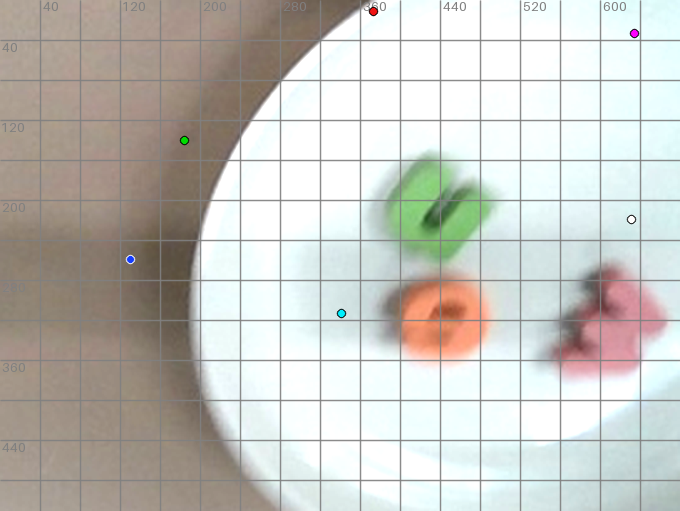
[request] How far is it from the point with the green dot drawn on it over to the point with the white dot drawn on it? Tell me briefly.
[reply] approx 12.6 cm
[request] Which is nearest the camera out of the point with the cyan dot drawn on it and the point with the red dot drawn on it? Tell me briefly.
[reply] The point with the red dot drawn on it, by the look of it.
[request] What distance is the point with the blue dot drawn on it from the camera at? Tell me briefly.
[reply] 26.6 cm from the camera.
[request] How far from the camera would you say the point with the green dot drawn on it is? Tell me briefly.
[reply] Roughly 25.2 cm from the viewpoint.
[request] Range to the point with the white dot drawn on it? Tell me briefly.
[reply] Depth: 27.3 cm.
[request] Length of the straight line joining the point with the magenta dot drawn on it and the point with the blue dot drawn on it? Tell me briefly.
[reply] Estimated: 14.6 cm.
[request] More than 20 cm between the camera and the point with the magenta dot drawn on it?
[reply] Yes
